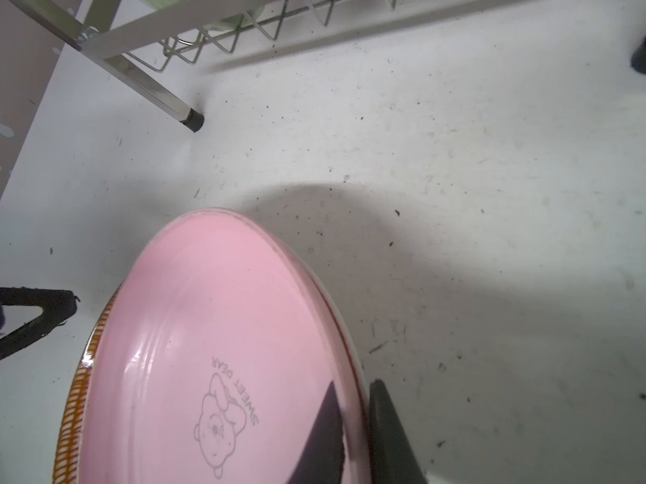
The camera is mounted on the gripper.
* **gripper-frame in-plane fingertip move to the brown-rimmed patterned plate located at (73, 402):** Left: 17.4 centimetres and down: 7.4 centimetres
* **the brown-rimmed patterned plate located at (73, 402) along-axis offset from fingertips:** 4.8 centimetres
